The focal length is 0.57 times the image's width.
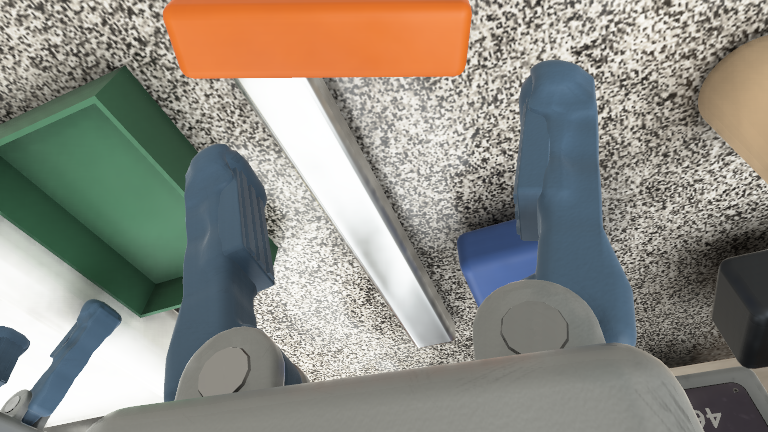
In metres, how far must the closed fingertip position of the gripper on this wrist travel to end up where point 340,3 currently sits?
0.077

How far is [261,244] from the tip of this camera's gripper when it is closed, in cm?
4.3

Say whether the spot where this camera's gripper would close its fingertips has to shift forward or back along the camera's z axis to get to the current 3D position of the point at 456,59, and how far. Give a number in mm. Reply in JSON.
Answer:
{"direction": "forward", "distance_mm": 57}

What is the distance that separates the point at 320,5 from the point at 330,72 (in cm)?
2.6

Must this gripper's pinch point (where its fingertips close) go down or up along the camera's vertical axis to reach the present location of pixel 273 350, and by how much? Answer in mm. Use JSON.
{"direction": "down", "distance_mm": 44}

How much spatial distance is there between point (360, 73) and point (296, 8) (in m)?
0.034

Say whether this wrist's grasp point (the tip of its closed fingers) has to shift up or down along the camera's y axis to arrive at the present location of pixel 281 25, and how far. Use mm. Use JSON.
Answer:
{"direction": "up", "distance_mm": 51}

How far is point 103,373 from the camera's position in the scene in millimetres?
448

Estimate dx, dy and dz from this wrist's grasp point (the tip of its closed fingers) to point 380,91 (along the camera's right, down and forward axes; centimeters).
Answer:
(-0.1, -5.0, 13.4)

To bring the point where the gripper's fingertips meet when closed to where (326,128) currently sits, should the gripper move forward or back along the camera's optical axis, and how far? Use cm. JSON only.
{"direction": "forward", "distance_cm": 12.6}

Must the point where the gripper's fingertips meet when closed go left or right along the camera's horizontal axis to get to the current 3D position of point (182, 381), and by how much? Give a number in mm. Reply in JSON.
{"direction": "left", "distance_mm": 33}

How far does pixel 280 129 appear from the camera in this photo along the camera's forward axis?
0.248 m

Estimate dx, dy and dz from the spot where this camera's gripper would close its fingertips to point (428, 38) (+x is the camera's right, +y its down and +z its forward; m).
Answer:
(0.018, -0.048, 0.052)

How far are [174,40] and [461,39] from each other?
4.44 inches

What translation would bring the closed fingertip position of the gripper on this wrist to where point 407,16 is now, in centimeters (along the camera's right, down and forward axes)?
(1.0, -5.4, 4.6)

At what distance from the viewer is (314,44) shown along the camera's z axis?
17.5cm

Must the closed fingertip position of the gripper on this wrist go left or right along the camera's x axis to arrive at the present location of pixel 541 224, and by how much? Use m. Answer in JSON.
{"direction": "right", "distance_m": 0.030}

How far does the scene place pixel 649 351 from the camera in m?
0.446

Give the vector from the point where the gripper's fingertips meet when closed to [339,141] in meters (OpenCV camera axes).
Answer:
(-0.025, -0.021, 0.133)

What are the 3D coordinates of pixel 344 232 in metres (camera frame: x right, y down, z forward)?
(-0.027, 0.011, 0.303)
